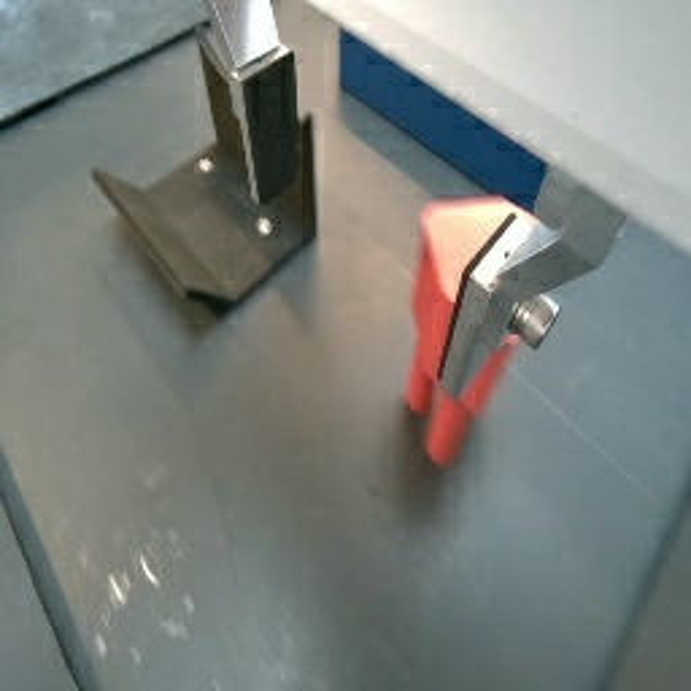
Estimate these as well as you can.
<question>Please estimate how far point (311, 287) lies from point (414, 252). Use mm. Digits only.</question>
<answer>78</answer>
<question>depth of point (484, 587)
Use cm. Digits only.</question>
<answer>20.6</answer>
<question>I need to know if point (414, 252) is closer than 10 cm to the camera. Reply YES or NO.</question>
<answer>NO</answer>
